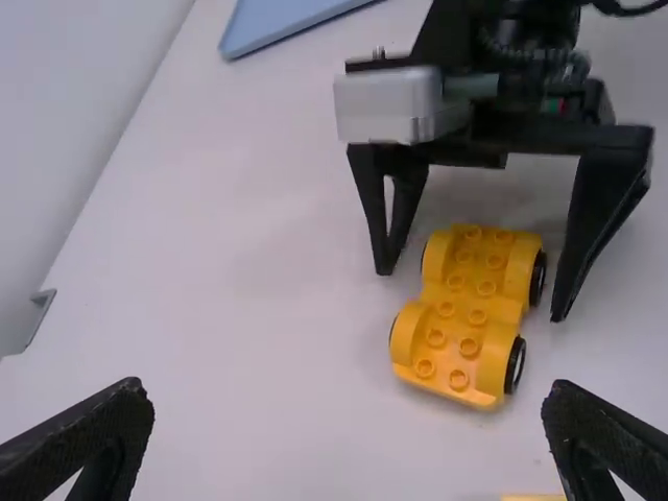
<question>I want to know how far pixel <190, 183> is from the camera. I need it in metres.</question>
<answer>0.412</answer>
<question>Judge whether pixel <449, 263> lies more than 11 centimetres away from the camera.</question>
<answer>yes</answer>
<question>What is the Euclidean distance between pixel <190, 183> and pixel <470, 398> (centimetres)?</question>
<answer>34.1</answer>
